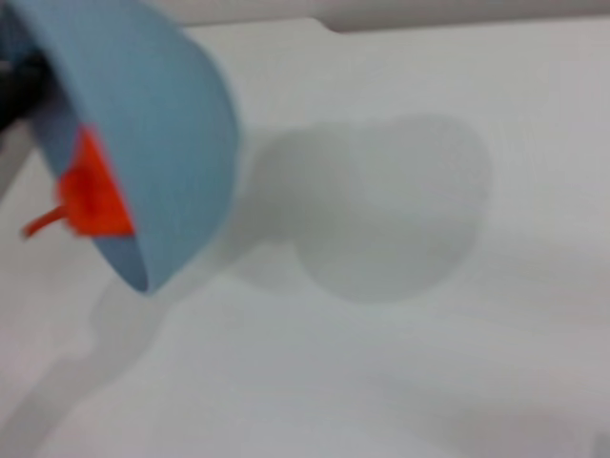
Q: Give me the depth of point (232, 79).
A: 620 millimetres
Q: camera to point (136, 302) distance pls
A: 525 millimetres
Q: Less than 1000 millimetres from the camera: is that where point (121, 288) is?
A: yes
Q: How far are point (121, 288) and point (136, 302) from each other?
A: 33 millimetres
